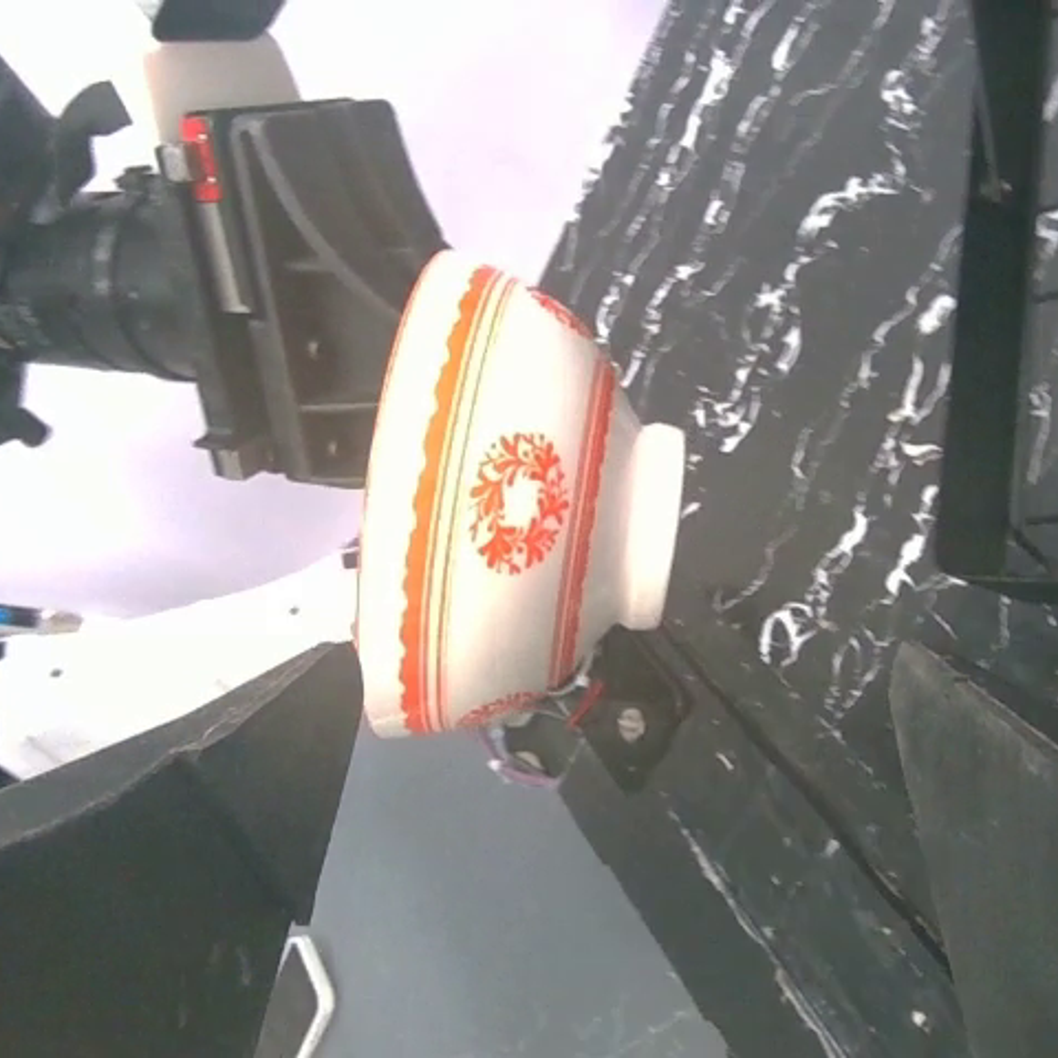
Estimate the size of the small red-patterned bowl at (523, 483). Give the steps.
Physical span ≈ 9.1 cm
Edge pixels: (494, 718), (548, 298)
Apparent span = √((548 - 494)² + (718 - 298)²) = 423 px
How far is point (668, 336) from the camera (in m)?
0.595
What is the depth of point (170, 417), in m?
0.706
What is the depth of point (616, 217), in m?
0.665
